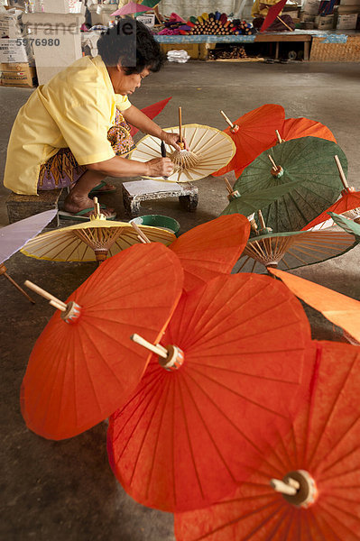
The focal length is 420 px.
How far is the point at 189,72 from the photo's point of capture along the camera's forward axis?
7059 mm

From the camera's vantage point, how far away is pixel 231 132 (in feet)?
7.93

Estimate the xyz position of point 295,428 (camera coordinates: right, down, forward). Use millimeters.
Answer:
(230, 315, 830)

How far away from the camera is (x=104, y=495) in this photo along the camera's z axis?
112 centimetres

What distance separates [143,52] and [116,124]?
0.69m

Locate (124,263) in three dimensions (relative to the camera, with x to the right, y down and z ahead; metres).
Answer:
(-0.16, -0.02, 1.19)

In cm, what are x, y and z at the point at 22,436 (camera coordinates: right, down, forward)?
(-49, 51, 128)

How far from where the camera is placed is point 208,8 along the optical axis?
10336 millimetres

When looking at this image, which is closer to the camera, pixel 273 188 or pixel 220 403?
pixel 220 403

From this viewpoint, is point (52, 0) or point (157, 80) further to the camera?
point (157, 80)

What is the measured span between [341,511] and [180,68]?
789 centimetres

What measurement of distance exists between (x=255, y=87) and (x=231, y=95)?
0.60 metres

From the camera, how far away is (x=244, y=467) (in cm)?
78

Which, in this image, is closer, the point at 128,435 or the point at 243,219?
the point at 128,435

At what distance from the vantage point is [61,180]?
7.89 ft

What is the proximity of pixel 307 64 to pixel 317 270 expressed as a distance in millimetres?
6973

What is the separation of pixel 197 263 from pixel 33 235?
20.5 inches

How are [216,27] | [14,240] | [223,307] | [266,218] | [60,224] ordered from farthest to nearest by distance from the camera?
[216,27]
[60,224]
[266,218]
[14,240]
[223,307]

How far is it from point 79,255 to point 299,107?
3923 mm

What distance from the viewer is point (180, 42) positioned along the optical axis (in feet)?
27.4

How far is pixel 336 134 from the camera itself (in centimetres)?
387

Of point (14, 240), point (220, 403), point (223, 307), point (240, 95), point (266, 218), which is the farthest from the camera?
point (240, 95)

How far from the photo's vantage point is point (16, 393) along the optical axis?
55.6 inches
